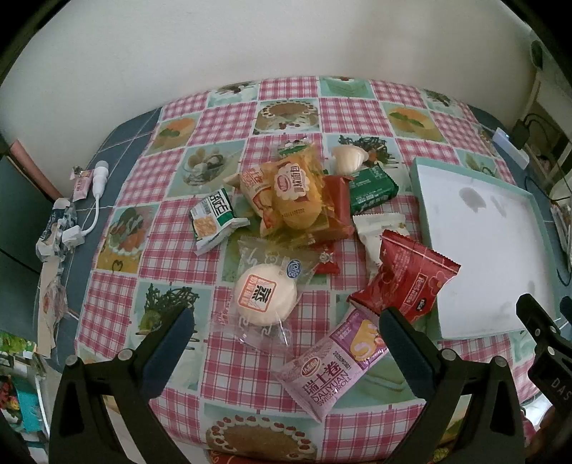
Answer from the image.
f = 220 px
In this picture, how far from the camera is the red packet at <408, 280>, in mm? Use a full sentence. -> The red packet at <408, 280> lies at roughly 147 mm from the camera.
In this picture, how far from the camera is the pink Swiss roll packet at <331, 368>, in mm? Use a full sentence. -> The pink Swiss roll packet at <331, 368> lies at roughly 149 mm from the camera.
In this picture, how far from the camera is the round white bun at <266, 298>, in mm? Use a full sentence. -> The round white bun at <266, 298> lies at roughly 176 mm from the camera.
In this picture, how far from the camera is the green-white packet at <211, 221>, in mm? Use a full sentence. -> The green-white packet at <211, 221> lies at roughly 235 mm from the camera.
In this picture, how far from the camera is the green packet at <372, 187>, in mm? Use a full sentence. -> The green packet at <372, 187> lies at roughly 233 mm from the camera.
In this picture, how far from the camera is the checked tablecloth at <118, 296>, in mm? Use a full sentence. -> The checked tablecloth at <118, 296> lies at roughly 238 mm from the camera.
